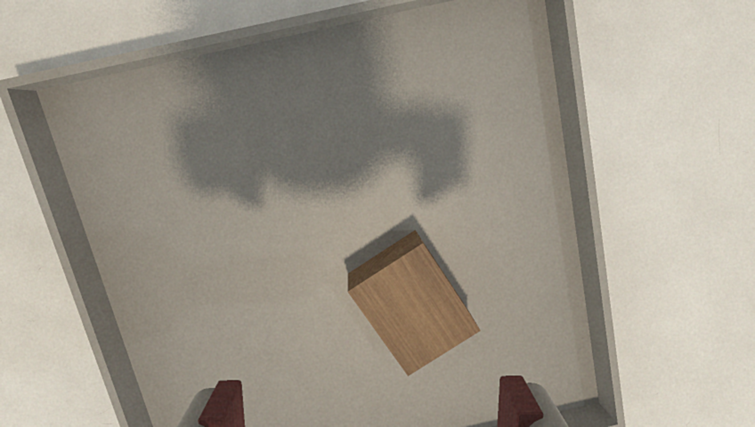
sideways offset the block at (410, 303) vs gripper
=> right 2.1 centimeters
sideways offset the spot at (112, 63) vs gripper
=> left 12.1 centimeters
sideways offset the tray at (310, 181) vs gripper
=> left 3.3 centimeters
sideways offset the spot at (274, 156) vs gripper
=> left 5.2 centimeters
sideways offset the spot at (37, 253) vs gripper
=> left 18.5 centimeters
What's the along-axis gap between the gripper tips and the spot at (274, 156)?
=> roughly 13.9 centimeters
